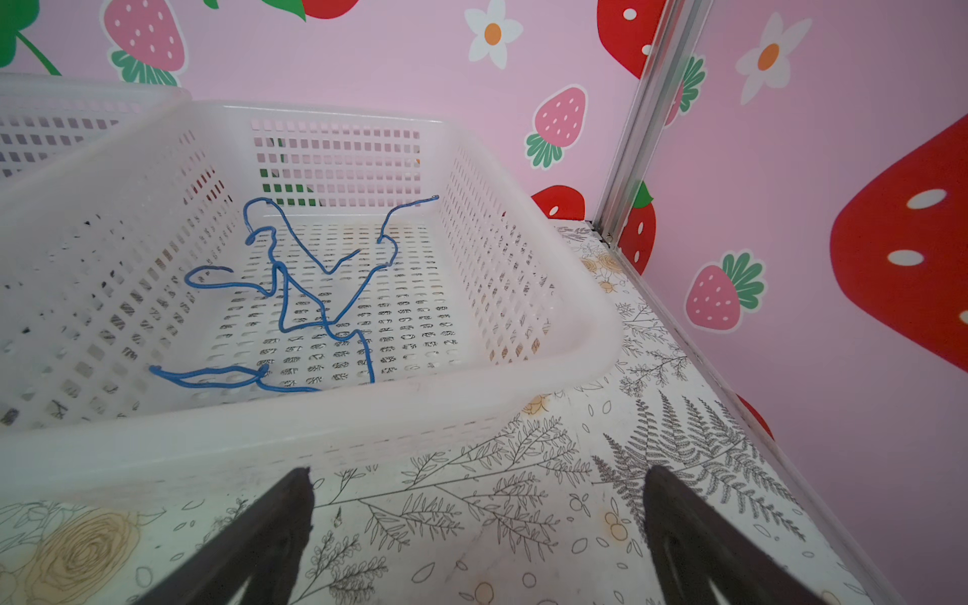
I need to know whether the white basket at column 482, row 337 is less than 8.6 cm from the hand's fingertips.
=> No.
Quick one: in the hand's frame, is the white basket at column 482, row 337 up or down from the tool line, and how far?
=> 5.0 cm down.
